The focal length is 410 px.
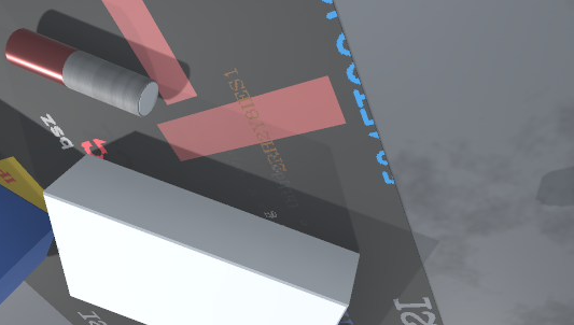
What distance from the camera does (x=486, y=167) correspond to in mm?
140

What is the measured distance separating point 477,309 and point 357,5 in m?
0.144

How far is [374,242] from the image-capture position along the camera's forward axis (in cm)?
17.5

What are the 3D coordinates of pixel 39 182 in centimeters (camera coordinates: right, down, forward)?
(-12.5, 1.1, 22.0)

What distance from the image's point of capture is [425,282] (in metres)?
0.180

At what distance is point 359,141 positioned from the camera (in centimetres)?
14.9

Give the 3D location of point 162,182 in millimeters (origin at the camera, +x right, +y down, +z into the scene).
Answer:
(-55, 9, 190)

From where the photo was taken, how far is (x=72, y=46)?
0.163 metres

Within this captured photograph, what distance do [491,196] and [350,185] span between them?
5.2cm

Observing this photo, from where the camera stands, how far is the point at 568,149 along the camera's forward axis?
127 millimetres

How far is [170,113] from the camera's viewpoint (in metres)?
0.167

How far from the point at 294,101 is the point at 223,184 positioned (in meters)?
0.055

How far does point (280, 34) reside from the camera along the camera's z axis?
135 millimetres

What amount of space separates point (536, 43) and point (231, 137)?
108 mm
